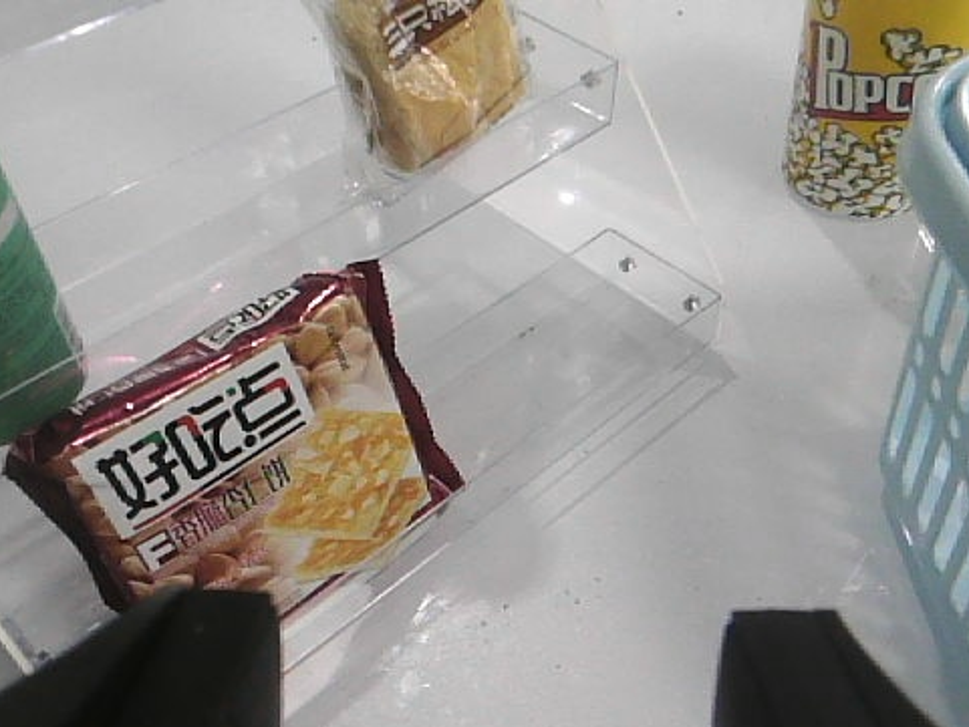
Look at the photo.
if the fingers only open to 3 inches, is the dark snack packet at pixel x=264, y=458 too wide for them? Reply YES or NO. YES
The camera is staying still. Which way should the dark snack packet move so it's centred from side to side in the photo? right
